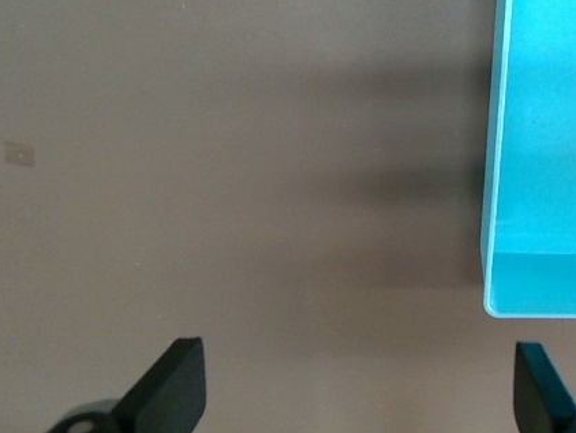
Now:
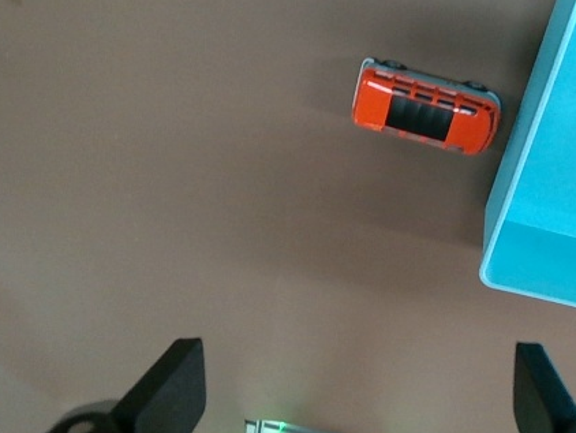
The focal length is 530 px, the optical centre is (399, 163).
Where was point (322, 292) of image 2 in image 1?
[351, 362]
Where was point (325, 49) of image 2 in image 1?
[304, 138]
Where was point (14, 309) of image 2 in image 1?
out of view
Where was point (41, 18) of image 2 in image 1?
[49, 168]
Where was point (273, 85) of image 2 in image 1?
[265, 179]
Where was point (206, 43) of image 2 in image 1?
[198, 156]
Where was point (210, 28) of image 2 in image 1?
[199, 142]
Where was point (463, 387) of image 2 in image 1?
[507, 425]
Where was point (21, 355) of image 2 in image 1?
out of view
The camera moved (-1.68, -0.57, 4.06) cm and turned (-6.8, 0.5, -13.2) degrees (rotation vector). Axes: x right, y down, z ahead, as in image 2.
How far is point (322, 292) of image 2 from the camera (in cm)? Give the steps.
Match in image 1: (351, 362)
Lens distortion: small
With the camera's turn undone = (351, 362) rotated by (6.8, -0.5, 13.2) degrees = (312, 278)
Parallax in y = 278 - 292 = -14 px
Pixels from centre = 278 - 163 = 115 px
Depth = (focal length * move down - pixels from centre * move ahead) / parallax = (530 * (-0.57) - 115 * 4.06) / (-14) = (-302.1 - 466.9) / (-14) = -769 / (-14) = 54.9 cm
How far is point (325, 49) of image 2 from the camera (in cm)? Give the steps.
Match in image 1: (304, 138)
Lens distortion: small
With the camera's turn undone = (304, 138) rotated by (6.8, -0.5, 13.2) degrees = (313, 53)
Parallax in x = 313 - 325 = -12 px
Pixels from centre = 313 - 399 = -86 px
Depth = (focal length * move right - pixels from centre * move ahead) / parallax = (530 * (-1.68) - (-86) * 4.06) / (-12) = (-890.4 - (-349.16)) / (-12) = -541.24 / (-12) = 45.1 cm
